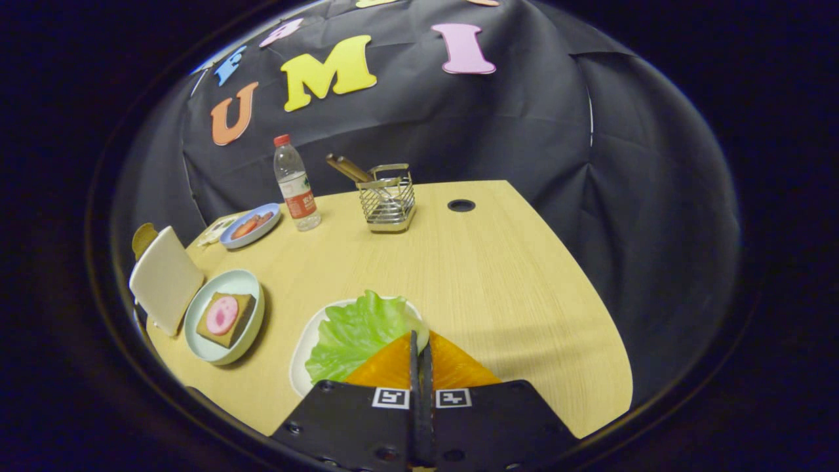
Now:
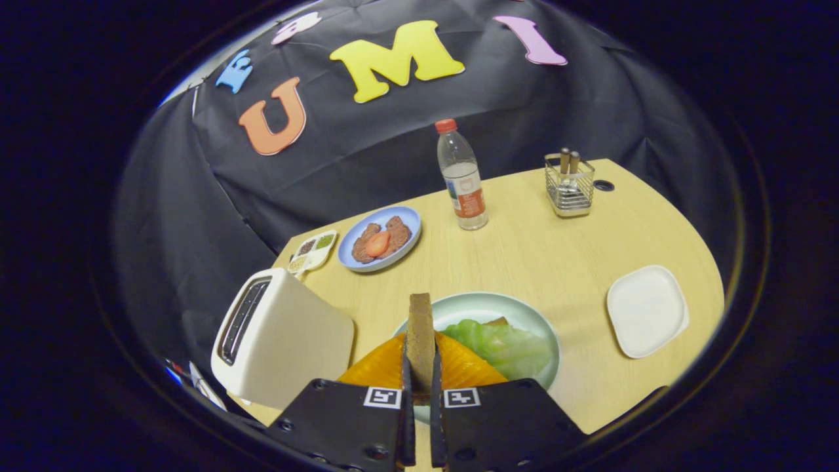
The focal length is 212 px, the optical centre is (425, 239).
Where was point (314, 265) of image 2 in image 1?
[213, 239]
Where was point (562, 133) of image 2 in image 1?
[471, 151]
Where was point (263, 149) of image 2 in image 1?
[217, 140]
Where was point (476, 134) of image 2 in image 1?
[370, 147]
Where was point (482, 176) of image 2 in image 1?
hidden
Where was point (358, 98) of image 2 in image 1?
[286, 107]
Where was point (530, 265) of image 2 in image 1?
[305, 266]
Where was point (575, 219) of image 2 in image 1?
[384, 235]
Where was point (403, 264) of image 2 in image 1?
[250, 247]
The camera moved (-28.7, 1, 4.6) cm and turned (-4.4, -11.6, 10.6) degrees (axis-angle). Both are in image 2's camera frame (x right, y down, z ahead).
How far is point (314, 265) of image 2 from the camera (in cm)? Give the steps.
Same point in image 1: (213, 239)
Lens distortion: too large to triangulate
Estimated depth ~ 48.4 cm
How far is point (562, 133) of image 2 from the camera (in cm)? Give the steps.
Same point in image 1: (471, 151)
Lens distortion: too large to triangulate
Estimated depth ~ 51.9 cm
